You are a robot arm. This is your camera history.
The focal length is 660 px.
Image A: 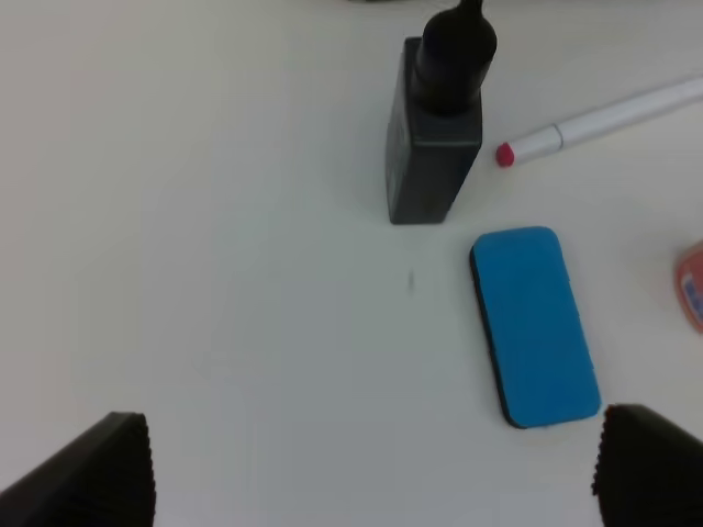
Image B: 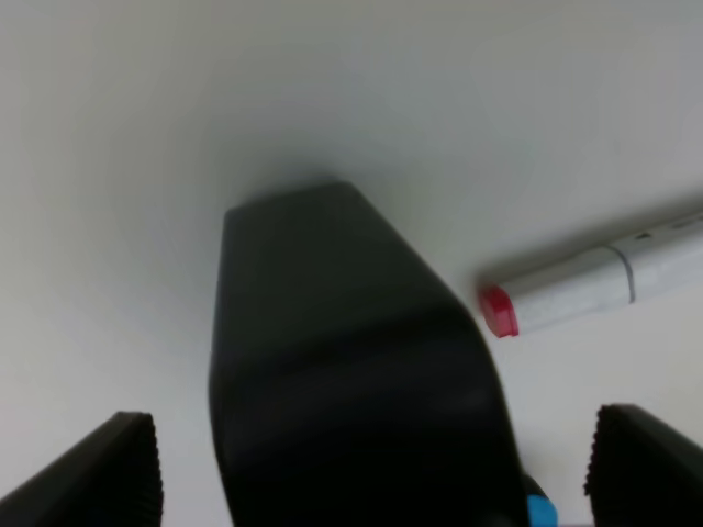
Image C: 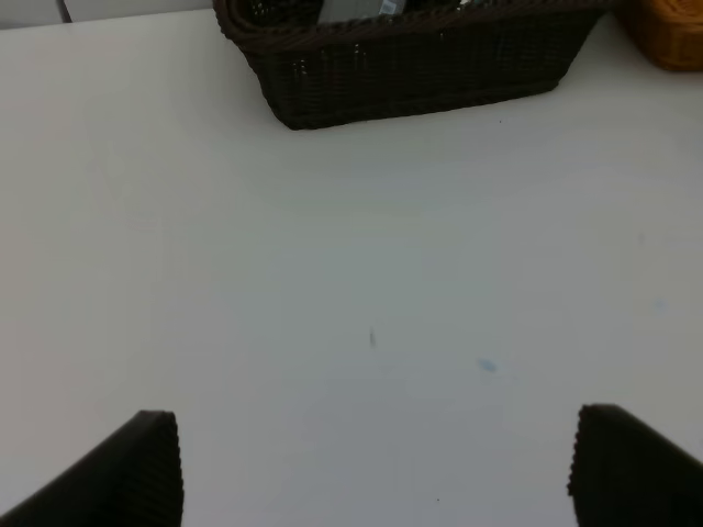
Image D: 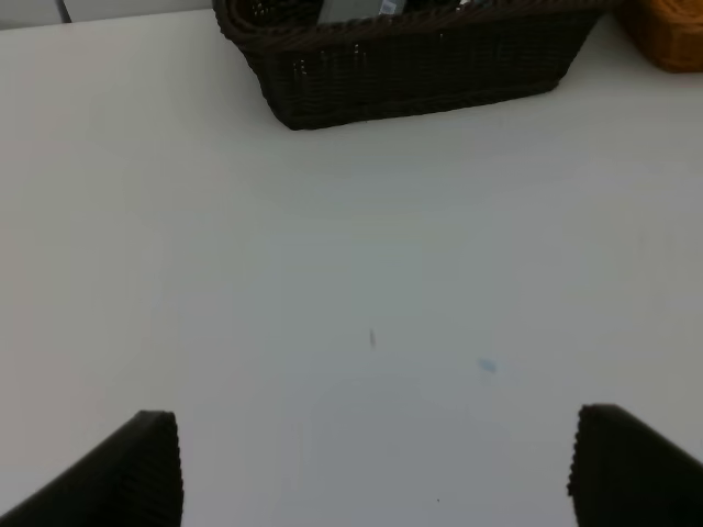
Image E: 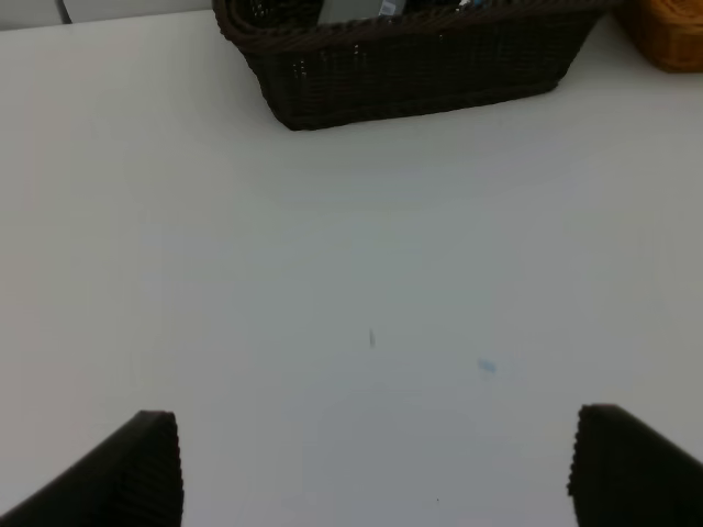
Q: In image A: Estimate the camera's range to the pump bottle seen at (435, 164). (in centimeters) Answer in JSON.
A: {"result_cm": 33}
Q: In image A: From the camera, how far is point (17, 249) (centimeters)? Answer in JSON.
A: {"result_cm": 40}
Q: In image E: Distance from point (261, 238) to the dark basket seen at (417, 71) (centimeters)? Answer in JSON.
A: {"result_cm": 18}
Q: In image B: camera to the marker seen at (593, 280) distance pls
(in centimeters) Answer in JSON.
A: {"result_cm": 18}
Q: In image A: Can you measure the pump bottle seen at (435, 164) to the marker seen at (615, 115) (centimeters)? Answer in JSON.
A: {"result_cm": 19}
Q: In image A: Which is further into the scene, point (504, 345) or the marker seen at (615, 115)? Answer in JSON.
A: {"result": "marker seen at (615, 115)"}
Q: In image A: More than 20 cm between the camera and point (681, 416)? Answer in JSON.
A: {"result": true}
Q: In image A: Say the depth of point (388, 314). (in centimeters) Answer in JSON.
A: {"result_cm": 40}
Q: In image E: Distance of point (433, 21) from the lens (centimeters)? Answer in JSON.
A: {"result_cm": 47}
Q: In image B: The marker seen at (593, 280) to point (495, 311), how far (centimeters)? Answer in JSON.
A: {"result_cm": 3}
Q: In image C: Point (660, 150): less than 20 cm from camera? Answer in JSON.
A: {"result": false}
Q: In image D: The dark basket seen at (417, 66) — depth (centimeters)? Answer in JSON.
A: {"result_cm": 52}
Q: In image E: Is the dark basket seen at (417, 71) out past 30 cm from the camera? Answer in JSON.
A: {"result": true}
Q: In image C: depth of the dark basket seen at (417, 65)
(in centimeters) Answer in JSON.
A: {"result_cm": 51}
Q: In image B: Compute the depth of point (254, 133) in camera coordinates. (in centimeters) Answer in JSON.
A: {"result_cm": 16}
